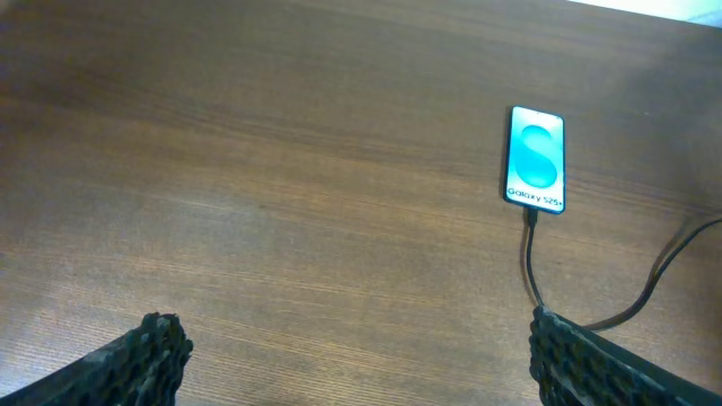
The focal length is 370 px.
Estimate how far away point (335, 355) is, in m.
0.358
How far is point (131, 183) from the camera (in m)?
0.415
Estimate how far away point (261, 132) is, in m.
0.463
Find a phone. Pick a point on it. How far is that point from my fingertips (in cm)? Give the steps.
Where the fingertips would meet: pixel (358, 333), depth: about 9.5 cm
Phone: pixel (535, 190), depth: about 45.7 cm
Forward = object depth - fingertip depth = 45.7 - 9.5 = 36.2 cm
Right of the fingertips: about 21.8 cm
Down from the fingertips: about -5.1 cm
Total distance = sqrt(forward^2 + right^2 + down^2) = sqrt(36.2^2 + 21.8^2 + (-5.1)^2) = 42.6 cm
